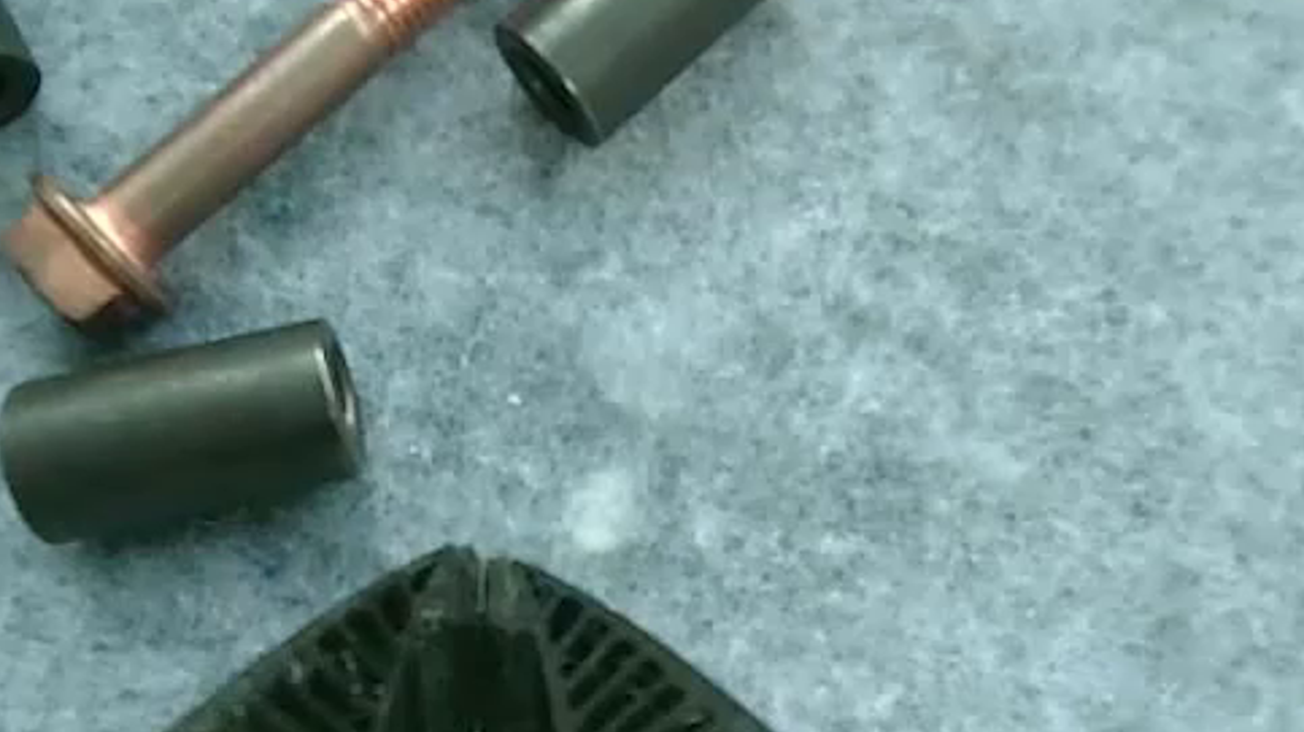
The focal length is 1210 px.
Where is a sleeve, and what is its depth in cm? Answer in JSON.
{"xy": [174, 428], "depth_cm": 12.4}
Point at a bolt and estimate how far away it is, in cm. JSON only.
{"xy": [282, 79], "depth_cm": 13.6}
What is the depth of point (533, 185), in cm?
14.3
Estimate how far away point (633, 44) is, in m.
0.129
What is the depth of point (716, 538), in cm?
13.7
